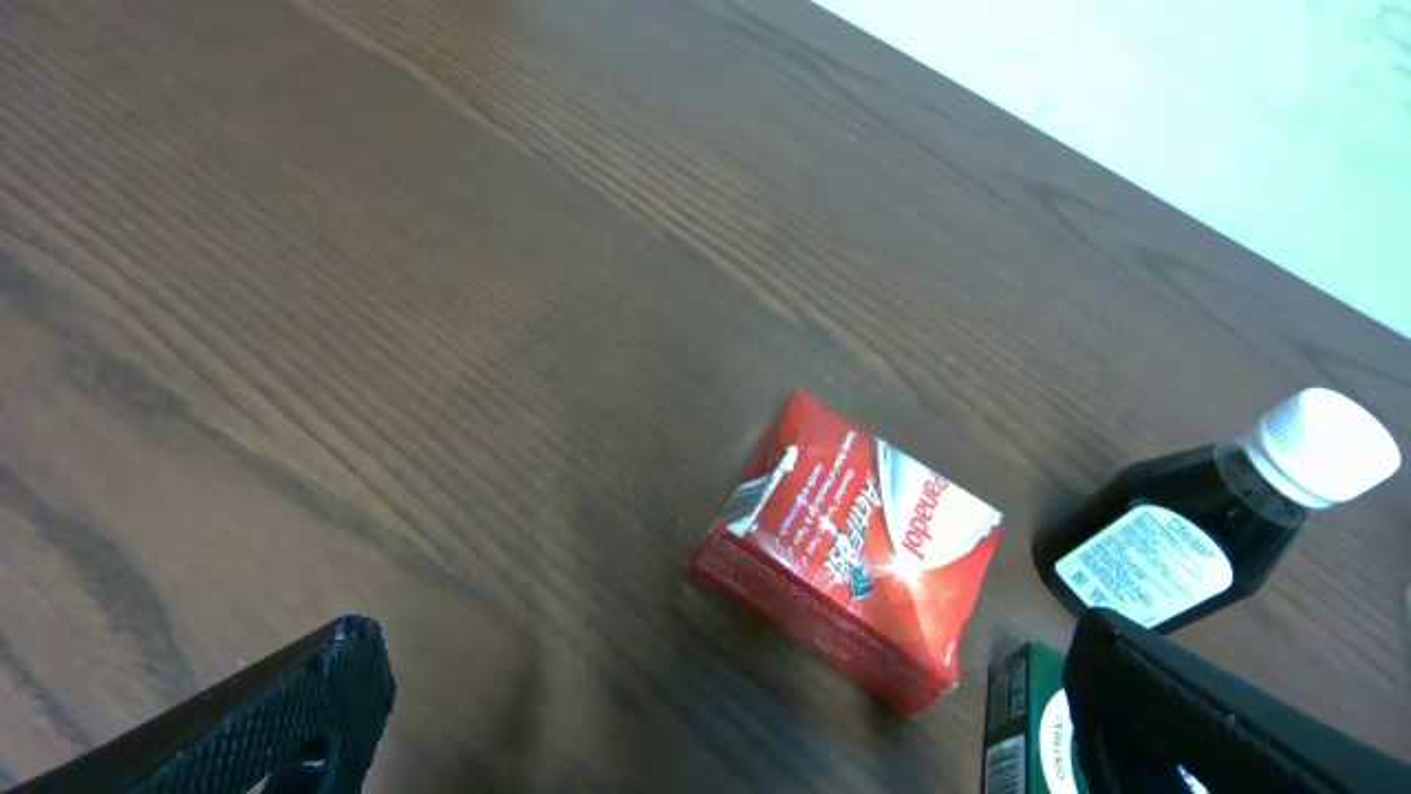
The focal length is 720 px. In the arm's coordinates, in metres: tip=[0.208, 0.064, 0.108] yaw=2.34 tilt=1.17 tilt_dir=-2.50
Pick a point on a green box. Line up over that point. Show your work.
Green box: pixel (1030, 753)
Going straight down, the gripper lands: below the image
Offset right in the image ~ 0.127 m
Offset up in the image ~ 0.019 m
Image right, in the arm's axes = (cos(yaw), sin(yaw)) = (cos(2.34), sin(2.34)) = (-0.696, 0.718)
Image up, in the arm's axes = (-sin(yaw), cos(yaw)) = (-0.718, -0.696)
Move = offset right * image right + offset up * image up = 0.127 * (-0.696, 0.718) + 0.019 * (-0.718, -0.696) = (-0.102, 0.078) m
Target = tip + move = (0.208, 0.064) + (-0.102, 0.078) = (0.106, 0.142) m
Distance to move = sqrt((-0.102)**2 + 0.078**2) = 0.128 m
Lined up to begin with (within 0.02 m)? 0.128 >= 0.02, so no
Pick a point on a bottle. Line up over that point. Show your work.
Bottle: pixel (1169, 548)
Going straight down, the gripper lands: below the image
Offset right in the image ~ 0.177 m
Offset up in the image ~ 0.078 m
Image right, in the arm's axes = (cos(yaw), sin(yaw)) = (cos(2.34), sin(2.34)) = (-0.696, 0.718)
Image up, in the arm's axes = (-sin(yaw), cos(yaw)) = (-0.718, -0.696)
Move = offset right * image right + offset up * image up = 0.177 * (-0.696, 0.718) + 0.078 * (-0.718, -0.696) = (-0.179, 0.073) m
Target = tip + move = (0.208, 0.064) + (-0.179, 0.073) = (0.029, 0.137) m
Distance to move = sqrt((-0.179)**2 + 0.073**2) = 0.193 m
Lined up to begin with (within 0.02 m)? 0.193 >= 0.02, so no
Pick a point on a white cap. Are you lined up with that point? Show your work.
White cap: pixel (1319, 448)
Going straight down, the gripper lands: below the image
Offset right in the image ~ 0.179 m
Offset up in the image ~ 0.081 m
Image right, in the arm's axes = (cos(yaw), sin(yaw)) = (cos(2.34), sin(2.34)) = (-0.696, 0.718)
Image up, in the arm's axes = (-sin(yaw), cos(yaw)) = (-0.718, -0.696)
Move = offset right * image right + offset up * image up = 0.179 * (-0.696, 0.718) + 0.081 * (-0.718, -0.696) = (-0.183, 0.072) m
Target = tip + move = (0.208, 0.064) + (-0.183, 0.072) = (0.025, 0.136) m
Distance to move = sqrt((-0.183)**2 + 0.072**2) = 0.197 m
Lined up (within 0.02 m)? 0.197 >= 0.02, so no
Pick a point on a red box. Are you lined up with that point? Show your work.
Red box: pixel (849, 543)
Going straight down, the gripper lands: below the image
Offset right in the image ~ 0.072 m
Offset up in the image ~ 0.073 m
Image right, in the arm's axes = (cos(yaw), sin(yaw)) = (cos(2.34), sin(2.34)) = (-0.696, 0.718)
Image up, in the arm's axes = (-sin(yaw), cos(yaw)) = (-0.718, -0.696)
Move = offset right * image right + offset up * image up = 0.072 * (-0.696, 0.718) + 0.073 * (-0.718, -0.696) = (-0.103, 0.001) m
Target = tip + move = (0.208, 0.064) + (-0.103, 0.001) = (0.105, 0.065) m
Distance to move = sqrt((-0.103)**2 + 0.001**2) = 0.103 m
Lined up (within 0.02 m)? 0.103 >= 0.02, so no
